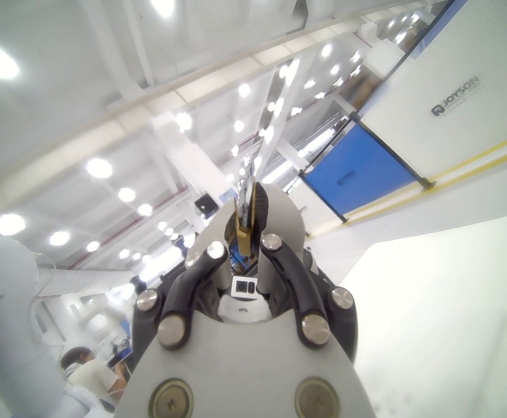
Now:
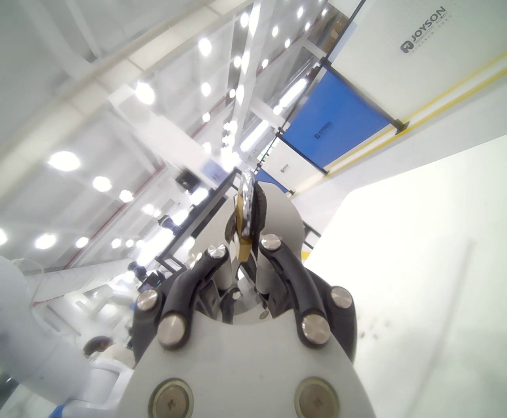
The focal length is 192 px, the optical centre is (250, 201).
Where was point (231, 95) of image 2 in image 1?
[260, 134]
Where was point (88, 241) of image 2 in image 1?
[98, 246]
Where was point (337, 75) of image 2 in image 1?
[365, 129]
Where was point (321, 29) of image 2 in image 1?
[353, 86]
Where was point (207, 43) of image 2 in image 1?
[246, 87]
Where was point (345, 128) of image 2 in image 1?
[369, 179]
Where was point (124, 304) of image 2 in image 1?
[116, 319]
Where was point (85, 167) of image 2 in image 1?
[115, 177]
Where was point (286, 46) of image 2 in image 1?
[319, 98]
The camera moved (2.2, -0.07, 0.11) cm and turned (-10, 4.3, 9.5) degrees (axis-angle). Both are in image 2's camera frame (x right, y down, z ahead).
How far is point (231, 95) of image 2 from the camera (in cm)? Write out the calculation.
Same point in image 1: (260, 134)
Lens distortion: small
Corrected for the turn = (260, 134) rotated by (10, -4.3, -9.5) degrees = (231, 94)
Parallax in y = 94 - 95 = -1 px, too small to triangulate
Estimated depth ~ 624.1 cm
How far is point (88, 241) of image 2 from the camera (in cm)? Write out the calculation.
Same point in image 1: (98, 246)
Lens distortion: too large to triangulate
Estimated depth ~ 550.5 cm
